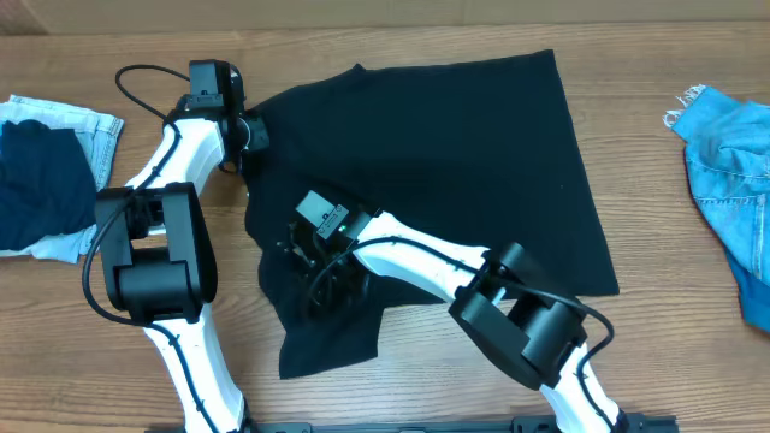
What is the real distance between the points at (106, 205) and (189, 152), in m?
0.119
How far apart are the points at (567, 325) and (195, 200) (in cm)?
37.6
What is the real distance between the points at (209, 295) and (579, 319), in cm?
36.4
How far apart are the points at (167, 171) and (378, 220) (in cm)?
23.7
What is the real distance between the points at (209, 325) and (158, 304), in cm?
8.7
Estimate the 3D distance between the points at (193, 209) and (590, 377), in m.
0.445
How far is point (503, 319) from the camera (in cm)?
49.5
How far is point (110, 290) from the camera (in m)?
0.530
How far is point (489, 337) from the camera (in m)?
0.489
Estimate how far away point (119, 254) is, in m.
0.526
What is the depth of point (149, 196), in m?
0.545
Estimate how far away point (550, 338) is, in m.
0.511
